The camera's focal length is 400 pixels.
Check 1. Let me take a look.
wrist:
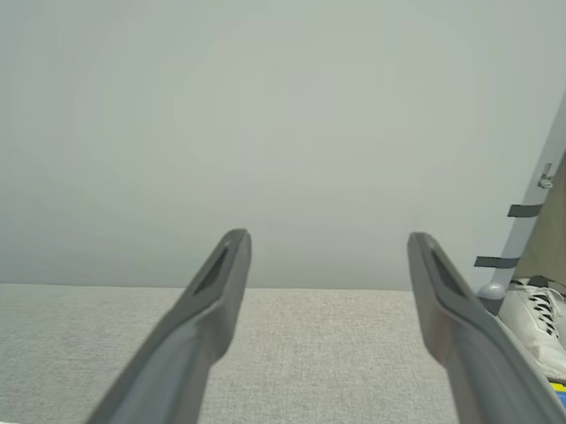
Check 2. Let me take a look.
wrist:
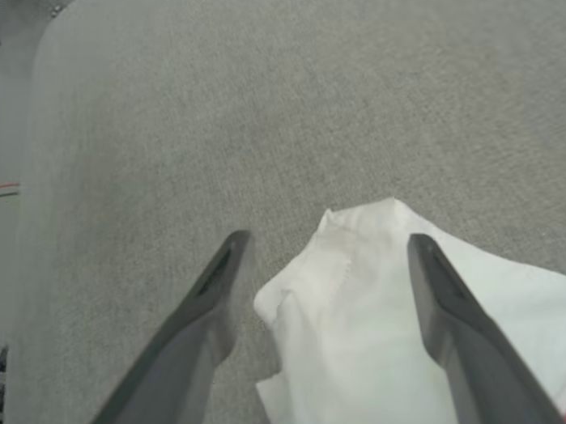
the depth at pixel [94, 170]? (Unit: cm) roughly 21.6 cm
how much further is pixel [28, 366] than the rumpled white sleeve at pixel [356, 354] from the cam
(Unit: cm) roughly 4.7 cm
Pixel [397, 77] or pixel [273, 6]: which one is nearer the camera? pixel [397, 77]
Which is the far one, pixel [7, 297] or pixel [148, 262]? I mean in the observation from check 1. pixel [148, 262]
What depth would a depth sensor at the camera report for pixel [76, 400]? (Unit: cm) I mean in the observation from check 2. roughly 15.9 cm
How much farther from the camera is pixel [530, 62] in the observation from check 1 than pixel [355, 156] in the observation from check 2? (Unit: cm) 25.2 cm
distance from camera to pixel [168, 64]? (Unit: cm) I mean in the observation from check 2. roughly 24.0 cm
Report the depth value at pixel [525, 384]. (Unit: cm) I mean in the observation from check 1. roughly 6.3 cm
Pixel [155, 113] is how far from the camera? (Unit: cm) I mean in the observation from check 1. roughly 49.4 cm
